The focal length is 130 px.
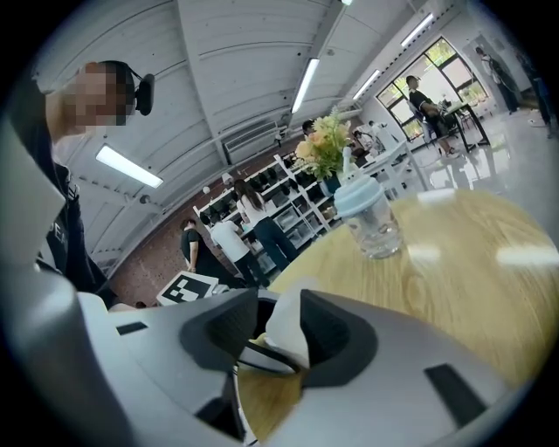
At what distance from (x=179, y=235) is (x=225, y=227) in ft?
5.92

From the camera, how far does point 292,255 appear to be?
177.7 cm

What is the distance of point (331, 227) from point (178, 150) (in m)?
3.45

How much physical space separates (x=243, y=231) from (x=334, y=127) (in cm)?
247.5

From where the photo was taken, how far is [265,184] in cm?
267.9

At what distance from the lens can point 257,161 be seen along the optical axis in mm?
3170

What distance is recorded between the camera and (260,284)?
2131 mm

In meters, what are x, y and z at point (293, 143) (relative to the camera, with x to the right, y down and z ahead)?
(0.342, -2.334, 3.431)

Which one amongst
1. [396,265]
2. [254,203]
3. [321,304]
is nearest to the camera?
[321,304]

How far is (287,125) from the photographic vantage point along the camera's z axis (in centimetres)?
303.8

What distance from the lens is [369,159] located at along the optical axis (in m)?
1.15

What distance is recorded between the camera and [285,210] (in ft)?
8.68

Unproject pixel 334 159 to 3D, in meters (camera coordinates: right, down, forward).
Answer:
(0.129, -0.159, 0.289)

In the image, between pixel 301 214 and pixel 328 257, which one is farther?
pixel 301 214

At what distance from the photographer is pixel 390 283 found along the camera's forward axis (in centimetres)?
16.5

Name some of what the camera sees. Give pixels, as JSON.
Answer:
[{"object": "translucent white lid", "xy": [284, 330]}]

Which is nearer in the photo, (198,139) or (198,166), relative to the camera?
(198,139)

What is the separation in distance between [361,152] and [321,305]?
3086 mm
